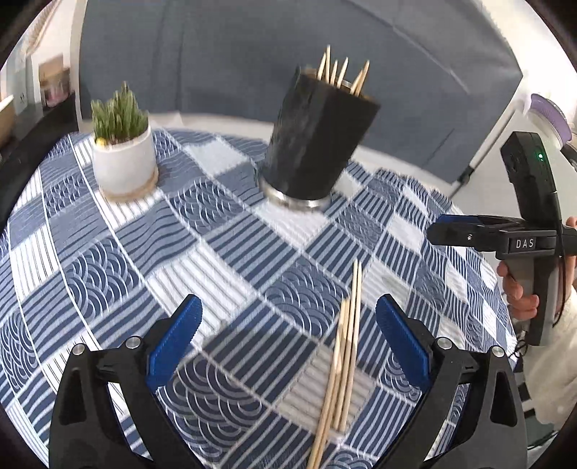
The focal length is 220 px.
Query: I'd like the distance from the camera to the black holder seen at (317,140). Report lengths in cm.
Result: Around 21.5 cm
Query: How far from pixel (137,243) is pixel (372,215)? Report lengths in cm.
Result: Around 32.7 cm
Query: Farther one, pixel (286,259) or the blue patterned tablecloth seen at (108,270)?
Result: Pixel (286,259)
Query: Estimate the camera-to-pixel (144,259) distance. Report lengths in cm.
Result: Around 17.4 cm
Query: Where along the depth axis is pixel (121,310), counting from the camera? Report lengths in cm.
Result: Around 13.9 cm
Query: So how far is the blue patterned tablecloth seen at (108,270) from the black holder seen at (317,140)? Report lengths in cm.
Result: Around 24.3 cm
